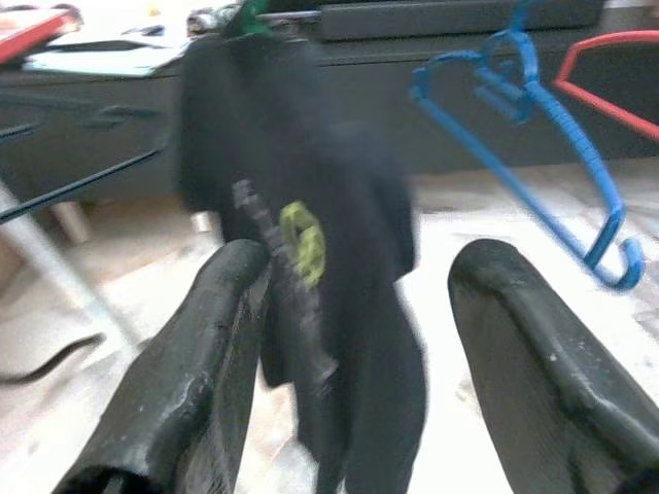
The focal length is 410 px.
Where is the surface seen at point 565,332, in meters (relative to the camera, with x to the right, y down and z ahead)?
(0.036, 0.013, 0.064)

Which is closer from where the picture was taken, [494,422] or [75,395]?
[494,422]

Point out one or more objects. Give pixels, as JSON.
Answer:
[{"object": "garment", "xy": [340, 206]}]

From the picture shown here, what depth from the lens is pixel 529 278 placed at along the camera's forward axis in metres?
0.08

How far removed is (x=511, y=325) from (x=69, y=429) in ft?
3.25

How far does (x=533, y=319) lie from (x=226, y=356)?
0.05 meters

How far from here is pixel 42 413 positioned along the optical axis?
83.8cm

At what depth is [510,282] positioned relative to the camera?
0.252 ft

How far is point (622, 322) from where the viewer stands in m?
1.05

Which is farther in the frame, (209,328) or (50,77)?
(50,77)

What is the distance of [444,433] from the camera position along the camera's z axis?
0.83m

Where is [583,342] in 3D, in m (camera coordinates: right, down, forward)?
(0.038, 0.014, 0.062)

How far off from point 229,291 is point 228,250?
20 mm

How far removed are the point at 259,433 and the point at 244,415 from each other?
2.693 ft

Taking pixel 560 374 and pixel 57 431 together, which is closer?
pixel 560 374

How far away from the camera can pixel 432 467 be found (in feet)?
2.56

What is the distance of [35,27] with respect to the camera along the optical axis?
1026mm

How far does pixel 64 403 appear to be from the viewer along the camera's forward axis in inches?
33.55
